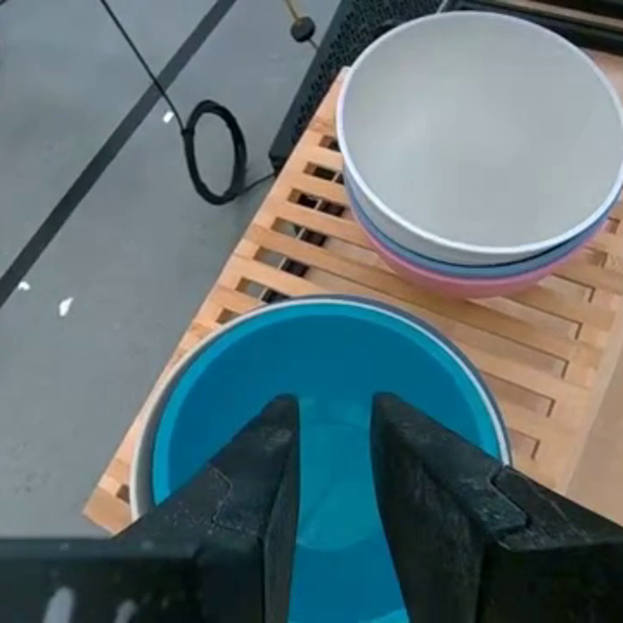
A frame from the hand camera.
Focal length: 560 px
(1) left shift needed to align gripper with the white bowl at <540, 137>?
Solution: No.
(2) In gripper-forward terms, how far away is the pink bowl at <459, 286> from the tips in cm? No need to be exact. Tell me briefly.
Solution: Approximately 19 cm.
(3) What's the left-right separation from the fingertips to the pink bowl at <459, 286> in cm? No need to be exact. Tell me briefly.
Solution: Should be 8 cm to the right.
(4) What forward advance puts the fingertips level with the white bowl at <540, 137> in cm? No need to be exact. Tell me briefly.
Solution: 23 cm from the fingertips.
(5) Am I supposed to move up or down in my camera frame to point at the white bowl at <540, 137>? Tell me briefly.
Solution: Up, in the image.
(6) What distance lies between the blue bowl at <333, 348> and the tips of the gripper in cm? No need to be exact. Tell me briefly.
Solution: roughly 19 cm
